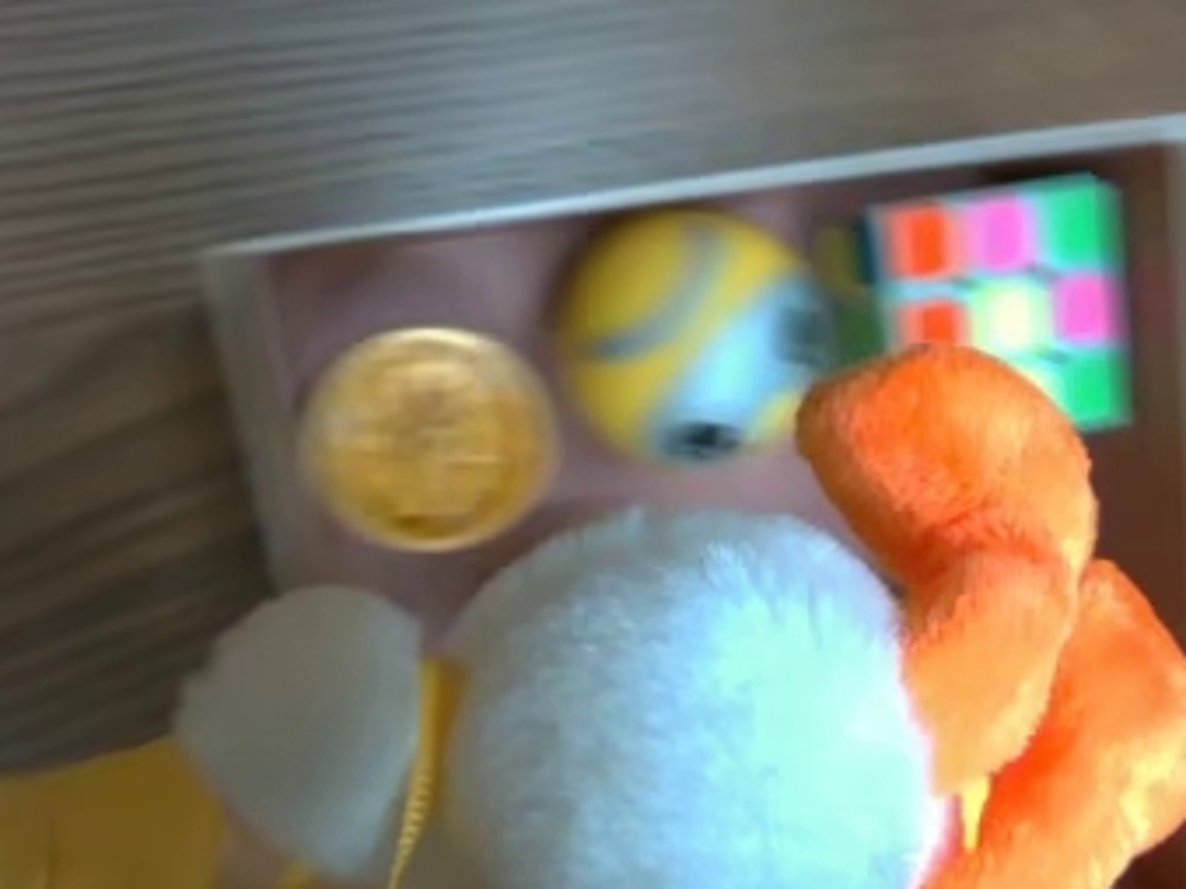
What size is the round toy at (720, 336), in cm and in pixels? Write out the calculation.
Physical size ≈ 5.7 cm
Endpoints: (561, 336), (827, 336)
Size in pixels = 827 − 561 = 266 px
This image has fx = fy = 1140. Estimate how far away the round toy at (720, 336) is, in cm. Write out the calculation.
Depth = focal length × physical size / size in pixels = 1140 × 5.7 / 266 = 24.4 cm
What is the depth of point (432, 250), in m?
0.27
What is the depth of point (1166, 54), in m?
0.32
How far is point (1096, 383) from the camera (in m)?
0.27
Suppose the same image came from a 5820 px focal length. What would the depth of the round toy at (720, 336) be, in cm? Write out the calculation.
Depth = focal length × physical size / size in pixels = 5820 × 5.7 / 266 = 124.7 cm
